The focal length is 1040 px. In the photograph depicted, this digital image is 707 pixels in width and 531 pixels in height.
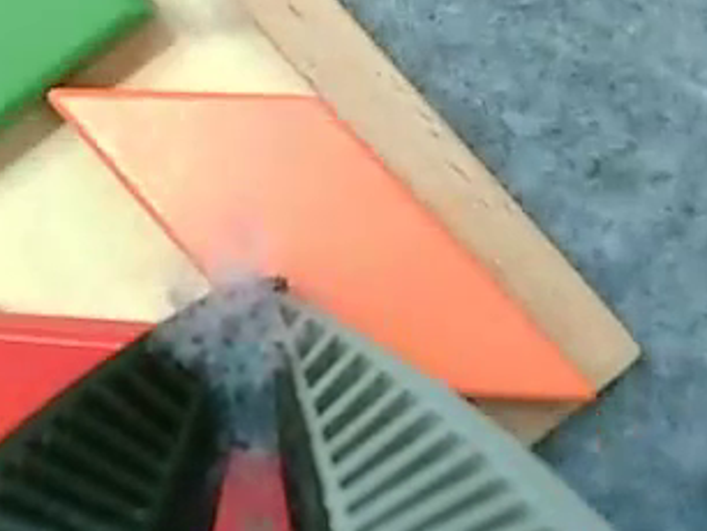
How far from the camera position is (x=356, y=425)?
0.314 feet

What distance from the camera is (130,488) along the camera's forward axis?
9.6 cm

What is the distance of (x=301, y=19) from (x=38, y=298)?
0.052 m

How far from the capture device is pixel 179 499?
0.100 meters

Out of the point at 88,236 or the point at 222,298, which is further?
the point at 88,236

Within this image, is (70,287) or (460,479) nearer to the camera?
(460,479)

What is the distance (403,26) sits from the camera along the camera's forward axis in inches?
5.23

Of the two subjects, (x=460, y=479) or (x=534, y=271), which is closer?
(x=460, y=479)

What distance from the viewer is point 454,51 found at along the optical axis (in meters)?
0.133

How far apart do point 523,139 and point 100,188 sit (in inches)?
2.20

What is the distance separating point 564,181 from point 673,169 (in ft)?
0.045

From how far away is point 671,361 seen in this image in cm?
14.1

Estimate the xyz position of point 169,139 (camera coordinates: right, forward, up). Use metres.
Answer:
(-0.023, 0.126, 0.015)

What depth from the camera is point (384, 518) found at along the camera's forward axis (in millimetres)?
86

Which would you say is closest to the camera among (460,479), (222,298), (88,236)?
(460,479)

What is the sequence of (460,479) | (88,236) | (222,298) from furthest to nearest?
(88,236) → (222,298) → (460,479)

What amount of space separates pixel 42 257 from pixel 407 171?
1.98 inches

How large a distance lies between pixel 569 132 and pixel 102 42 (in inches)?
2.37

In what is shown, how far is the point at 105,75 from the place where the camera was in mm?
133

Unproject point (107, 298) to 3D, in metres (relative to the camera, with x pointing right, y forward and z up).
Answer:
(-0.033, 0.139, -0.004)

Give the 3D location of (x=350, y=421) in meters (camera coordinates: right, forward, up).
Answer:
(0.000, 0.097, -0.014)

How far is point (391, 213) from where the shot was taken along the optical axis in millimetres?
128

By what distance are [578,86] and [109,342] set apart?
68 mm
